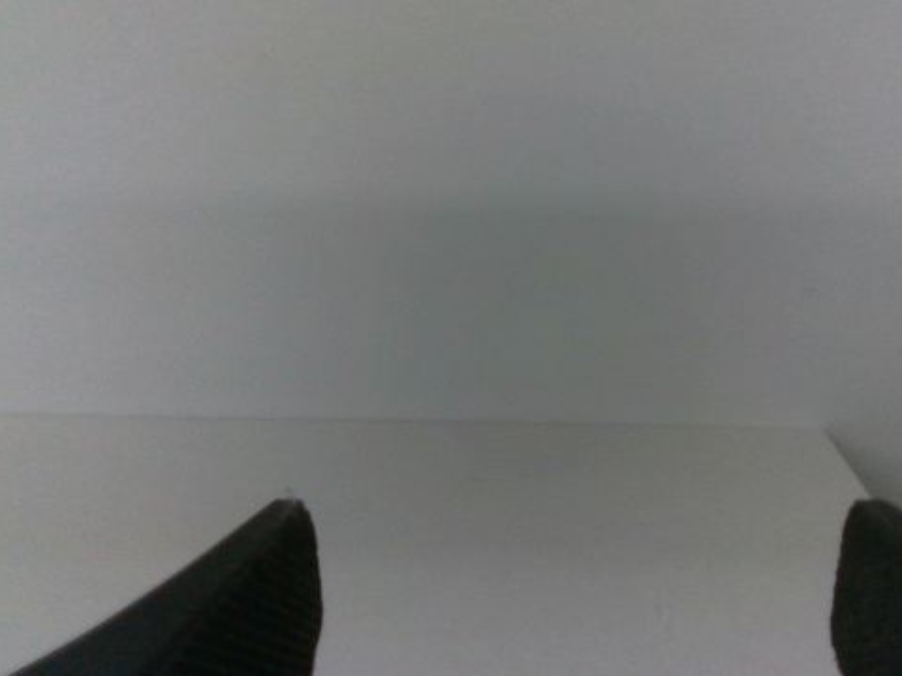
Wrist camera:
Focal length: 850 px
Distance, please: fingertips to the white slab at pixel (544, 551). Tell me briefly.
Right now, the white slab at pixel (544, 551) is 40.2 cm from the gripper tips.
